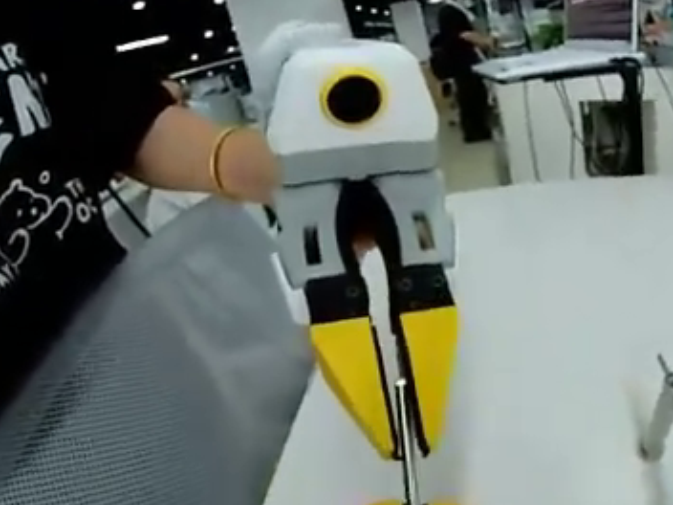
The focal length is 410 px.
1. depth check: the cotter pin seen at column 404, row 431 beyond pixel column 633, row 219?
Nope
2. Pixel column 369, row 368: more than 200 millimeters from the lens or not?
Nope
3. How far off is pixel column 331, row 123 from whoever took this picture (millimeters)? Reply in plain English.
In camera coordinates, pixel column 331, row 123 has a depth of 170 millimeters.
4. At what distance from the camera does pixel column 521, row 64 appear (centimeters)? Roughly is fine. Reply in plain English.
Pixel column 521, row 64 lies at roughly 63 centimeters from the camera.
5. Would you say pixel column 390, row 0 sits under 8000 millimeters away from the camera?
Yep
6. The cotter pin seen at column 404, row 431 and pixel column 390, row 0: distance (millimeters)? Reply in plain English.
Measured in 3D, the distance from the cotter pin seen at column 404, row 431 to pixel column 390, row 0 is 5573 millimeters.
